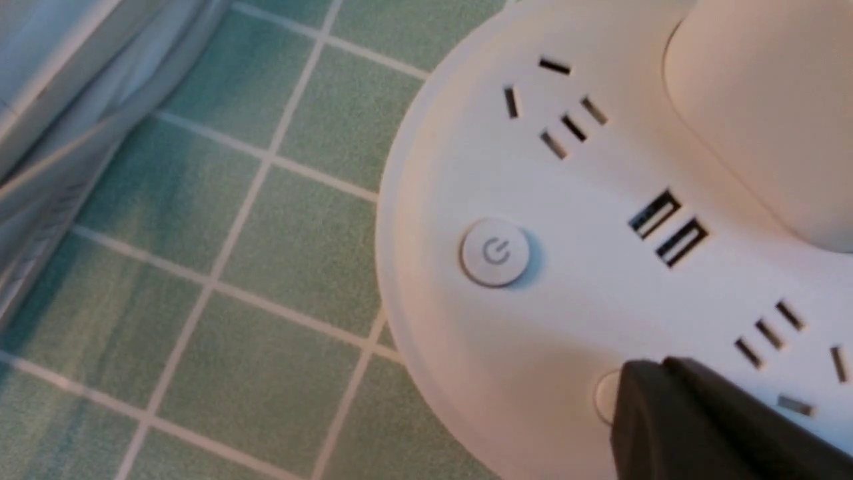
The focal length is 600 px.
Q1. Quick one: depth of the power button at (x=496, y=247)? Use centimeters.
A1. 13.3

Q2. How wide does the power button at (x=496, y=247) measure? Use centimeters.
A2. 1.5

